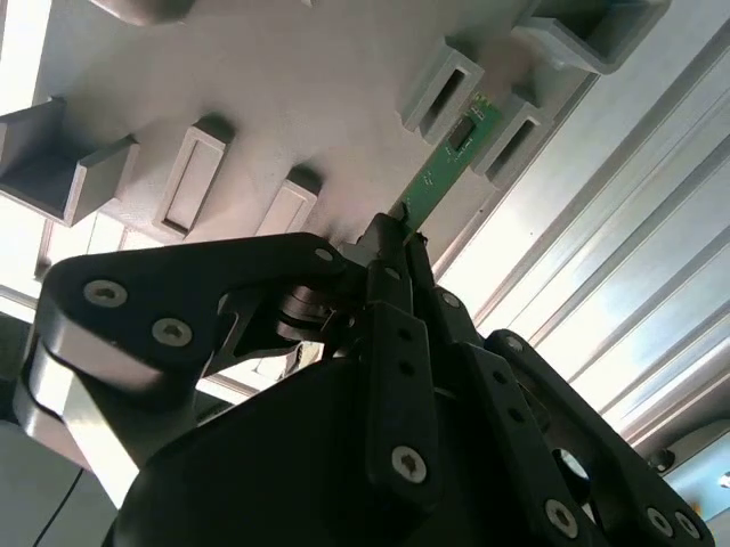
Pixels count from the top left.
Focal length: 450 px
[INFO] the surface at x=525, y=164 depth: 220 mm.
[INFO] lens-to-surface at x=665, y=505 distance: 87 mm.
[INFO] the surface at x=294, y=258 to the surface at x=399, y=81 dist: 121 mm.
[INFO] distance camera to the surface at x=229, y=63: 194 mm.
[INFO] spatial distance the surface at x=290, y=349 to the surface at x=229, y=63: 142 mm.
